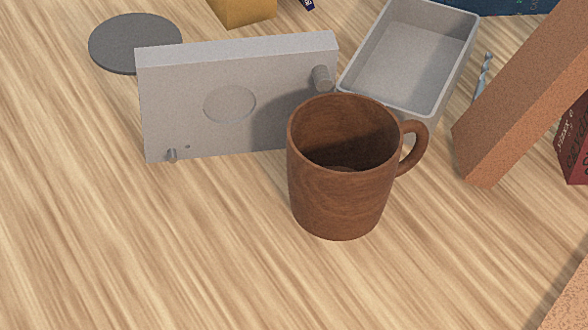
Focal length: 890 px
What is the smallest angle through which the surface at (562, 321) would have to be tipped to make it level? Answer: approx. 0 deg
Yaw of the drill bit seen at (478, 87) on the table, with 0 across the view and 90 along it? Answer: approx. 71 deg
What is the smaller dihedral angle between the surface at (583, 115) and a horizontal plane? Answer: approx. 90 deg
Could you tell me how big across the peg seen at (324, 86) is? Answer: approx. 1.3cm
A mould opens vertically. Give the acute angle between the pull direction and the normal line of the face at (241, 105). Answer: approx. 90 deg
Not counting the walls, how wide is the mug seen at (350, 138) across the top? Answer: approx. 8.0cm
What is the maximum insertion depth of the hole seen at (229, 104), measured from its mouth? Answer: approx. 0.4cm
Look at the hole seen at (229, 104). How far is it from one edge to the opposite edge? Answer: approx. 4.3cm
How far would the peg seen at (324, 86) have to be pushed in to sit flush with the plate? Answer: approx. 1.8cm
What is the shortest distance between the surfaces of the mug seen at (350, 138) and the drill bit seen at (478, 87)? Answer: approx. 10.6cm
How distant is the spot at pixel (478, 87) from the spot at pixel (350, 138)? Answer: approx. 16.2cm
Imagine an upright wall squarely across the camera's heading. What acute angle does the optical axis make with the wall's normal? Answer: approx. 47 deg
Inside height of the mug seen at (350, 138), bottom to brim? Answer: approx. 7.5cm
